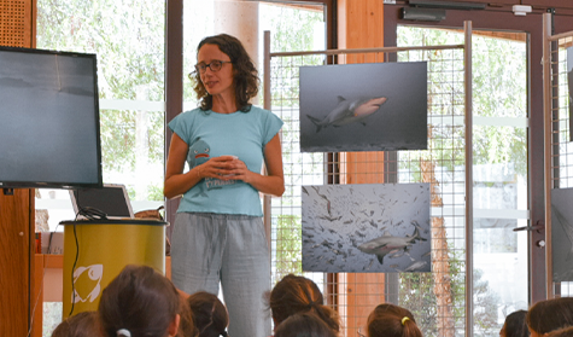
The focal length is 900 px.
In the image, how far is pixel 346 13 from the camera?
5.19 metres

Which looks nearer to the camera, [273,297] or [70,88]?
[273,297]

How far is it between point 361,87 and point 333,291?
115cm

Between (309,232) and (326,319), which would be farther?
(309,232)

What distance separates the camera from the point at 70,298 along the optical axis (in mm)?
3349

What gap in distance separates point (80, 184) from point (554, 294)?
2279 millimetres

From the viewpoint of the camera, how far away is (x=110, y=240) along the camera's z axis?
3.31 meters

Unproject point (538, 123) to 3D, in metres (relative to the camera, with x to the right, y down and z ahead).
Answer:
(1.53, -0.27, 5.52)

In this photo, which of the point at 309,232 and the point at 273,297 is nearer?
the point at 273,297

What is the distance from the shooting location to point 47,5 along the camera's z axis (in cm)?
488

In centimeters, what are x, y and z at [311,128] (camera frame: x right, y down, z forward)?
(12, -19, 444)

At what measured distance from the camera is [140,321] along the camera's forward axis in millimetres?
1915

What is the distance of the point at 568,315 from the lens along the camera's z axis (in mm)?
2752

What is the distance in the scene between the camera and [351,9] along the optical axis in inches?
205

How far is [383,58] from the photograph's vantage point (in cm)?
521

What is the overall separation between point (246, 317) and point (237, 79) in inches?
34.5

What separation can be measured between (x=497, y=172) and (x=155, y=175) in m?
2.05

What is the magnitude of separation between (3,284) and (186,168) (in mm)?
1231

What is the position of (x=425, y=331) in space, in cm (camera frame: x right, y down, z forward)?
(76, 89, 494)

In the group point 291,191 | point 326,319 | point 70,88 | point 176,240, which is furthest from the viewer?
point 291,191

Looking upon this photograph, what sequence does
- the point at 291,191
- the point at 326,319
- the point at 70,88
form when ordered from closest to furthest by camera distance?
the point at 326,319, the point at 70,88, the point at 291,191

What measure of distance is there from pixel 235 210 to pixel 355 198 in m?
1.28

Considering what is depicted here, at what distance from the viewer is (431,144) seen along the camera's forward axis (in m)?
5.27
